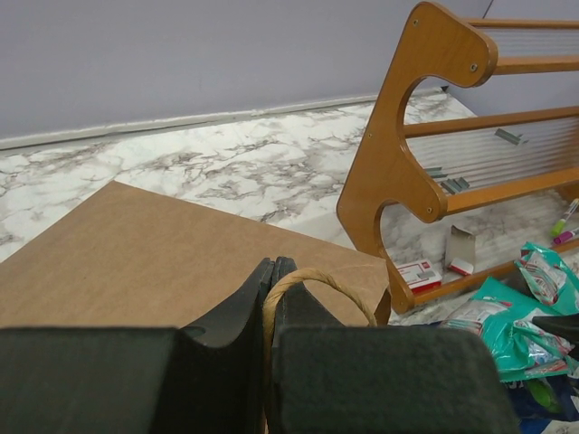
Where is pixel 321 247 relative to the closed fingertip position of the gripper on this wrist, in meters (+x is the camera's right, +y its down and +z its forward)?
(0.029, 0.001, 0.117)

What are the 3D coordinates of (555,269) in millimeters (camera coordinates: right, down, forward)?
(355, 65, 475)

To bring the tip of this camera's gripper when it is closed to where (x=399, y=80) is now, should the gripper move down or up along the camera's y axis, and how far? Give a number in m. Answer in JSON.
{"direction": "up", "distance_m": 0.168}

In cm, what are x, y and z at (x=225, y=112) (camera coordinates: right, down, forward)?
(-13.0, -21.1, 68.4)

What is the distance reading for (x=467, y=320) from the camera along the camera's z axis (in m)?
0.36

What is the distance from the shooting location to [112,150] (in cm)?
56.6

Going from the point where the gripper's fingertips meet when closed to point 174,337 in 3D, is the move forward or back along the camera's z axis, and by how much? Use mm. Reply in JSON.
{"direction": "back", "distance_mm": 116}

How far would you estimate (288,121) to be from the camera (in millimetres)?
700

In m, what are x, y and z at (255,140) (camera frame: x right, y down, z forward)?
(-0.068, -0.147, 0.643)

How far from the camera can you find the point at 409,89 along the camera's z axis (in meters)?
0.37

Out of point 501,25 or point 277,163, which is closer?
point 501,25

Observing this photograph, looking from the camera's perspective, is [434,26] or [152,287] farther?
[434,26]

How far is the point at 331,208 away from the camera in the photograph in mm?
564

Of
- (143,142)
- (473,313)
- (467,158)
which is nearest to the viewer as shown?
(473,313)

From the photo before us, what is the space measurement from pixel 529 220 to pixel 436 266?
246 mm

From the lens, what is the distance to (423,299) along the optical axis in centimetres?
44.8

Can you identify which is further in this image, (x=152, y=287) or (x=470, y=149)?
(x=470, y=149)

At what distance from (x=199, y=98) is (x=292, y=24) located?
21.1 cm

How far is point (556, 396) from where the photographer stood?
0.37m

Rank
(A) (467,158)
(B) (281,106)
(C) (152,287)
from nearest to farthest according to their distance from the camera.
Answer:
(C) (152,287) → (A) (467,158) → (B) (281,106)

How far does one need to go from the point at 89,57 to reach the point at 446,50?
49.2 cm

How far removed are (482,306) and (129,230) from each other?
1.158ft

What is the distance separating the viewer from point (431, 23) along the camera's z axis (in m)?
0.32

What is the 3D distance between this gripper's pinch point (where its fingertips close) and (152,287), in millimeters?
125

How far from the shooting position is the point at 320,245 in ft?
0.88

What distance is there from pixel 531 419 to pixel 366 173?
33.4 centimetres

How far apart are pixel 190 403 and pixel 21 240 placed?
0.52 m
